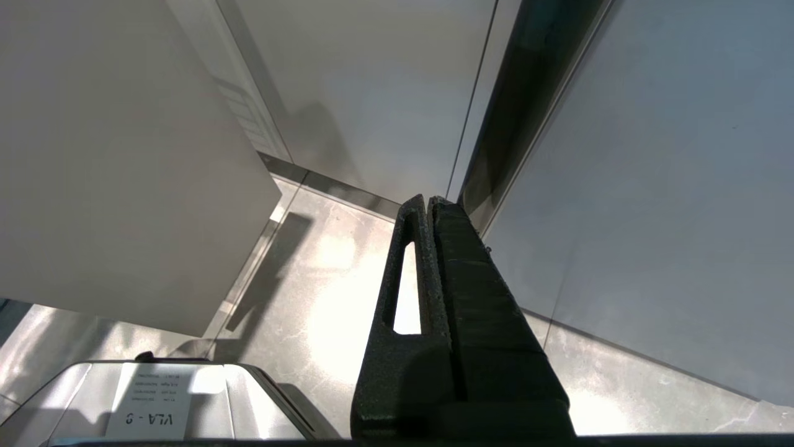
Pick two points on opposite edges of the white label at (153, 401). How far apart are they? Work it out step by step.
Real size: about 10.2 cm
Endpoints: (114, 400), (190, 403)
Size in pixels = sqrt((190 - 114)^2 + (403 - 400)^2) = 76 px
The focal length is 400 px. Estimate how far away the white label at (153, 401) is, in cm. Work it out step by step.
Depth = focal length * real size / size in pixels = 400 * 10.2 / 76 = 53.7 cm
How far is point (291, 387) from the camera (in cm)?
79.2
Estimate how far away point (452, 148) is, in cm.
55.0
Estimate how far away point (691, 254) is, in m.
0.40
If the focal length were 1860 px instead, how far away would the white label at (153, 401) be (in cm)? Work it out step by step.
Depth = focal length * real size / size in pixels = 1860 * 10.2 / 76 = 249.6 cm
